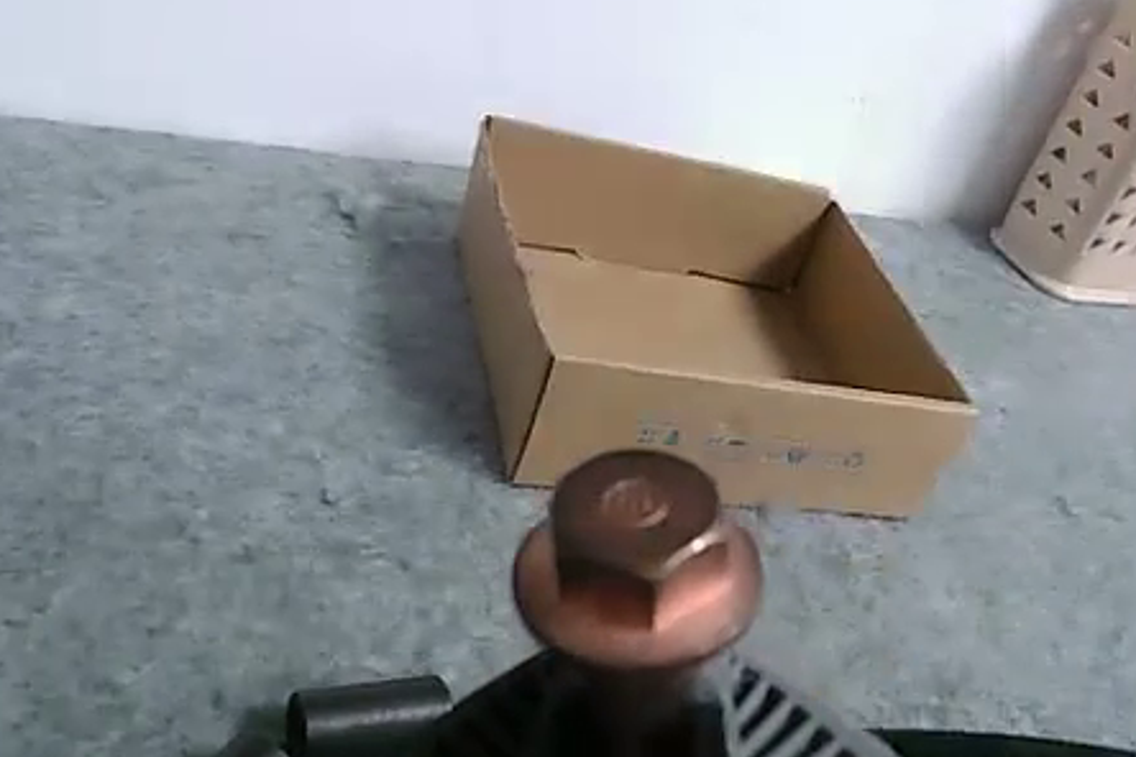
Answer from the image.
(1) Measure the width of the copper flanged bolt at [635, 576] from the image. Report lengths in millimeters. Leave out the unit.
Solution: 23
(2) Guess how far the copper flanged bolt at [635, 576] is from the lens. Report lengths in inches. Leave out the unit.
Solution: 3.8
